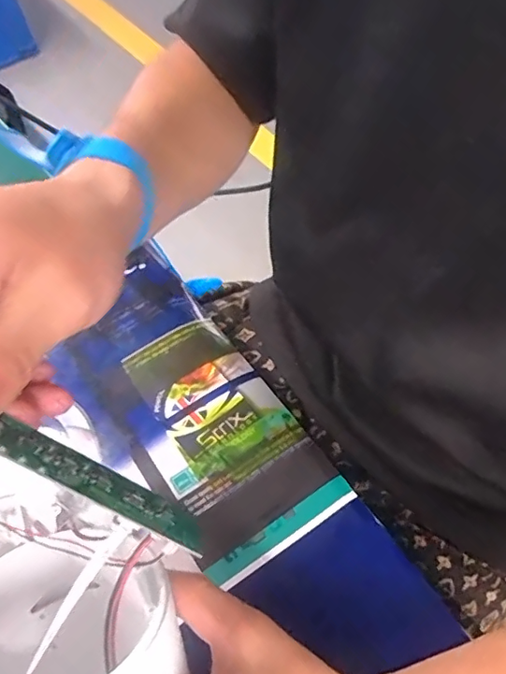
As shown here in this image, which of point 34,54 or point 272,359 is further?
point 34,54

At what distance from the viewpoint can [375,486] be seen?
38.5 centimetres

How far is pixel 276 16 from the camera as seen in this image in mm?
284

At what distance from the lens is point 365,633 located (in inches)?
10.39

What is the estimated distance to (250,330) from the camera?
447 millimetres

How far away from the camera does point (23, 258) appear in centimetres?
16.7

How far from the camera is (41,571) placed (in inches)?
7.95

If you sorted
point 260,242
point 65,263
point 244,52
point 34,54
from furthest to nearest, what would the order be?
point 34,54 > point 260,242 > point 244,52 > point 65,263

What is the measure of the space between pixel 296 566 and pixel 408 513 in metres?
0.140

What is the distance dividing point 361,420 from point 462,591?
0.144 metres

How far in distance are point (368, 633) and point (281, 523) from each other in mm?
73

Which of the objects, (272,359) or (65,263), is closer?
(65,263)

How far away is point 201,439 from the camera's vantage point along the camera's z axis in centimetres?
31.1

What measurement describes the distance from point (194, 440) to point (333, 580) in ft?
0.368

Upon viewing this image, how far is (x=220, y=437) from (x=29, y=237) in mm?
177

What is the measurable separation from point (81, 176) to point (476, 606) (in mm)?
372

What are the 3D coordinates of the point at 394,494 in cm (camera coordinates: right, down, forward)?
(10.6, 11.9, 38.1)

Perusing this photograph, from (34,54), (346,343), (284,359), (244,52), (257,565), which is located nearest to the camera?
(257,565)

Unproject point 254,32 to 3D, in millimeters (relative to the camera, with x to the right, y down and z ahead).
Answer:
(1, -157, 291)

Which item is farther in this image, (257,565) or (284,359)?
(284,359)

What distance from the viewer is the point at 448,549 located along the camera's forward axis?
1.197 feet

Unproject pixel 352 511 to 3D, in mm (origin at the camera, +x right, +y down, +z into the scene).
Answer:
(55, 97, 283)

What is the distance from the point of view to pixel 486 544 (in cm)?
35.6
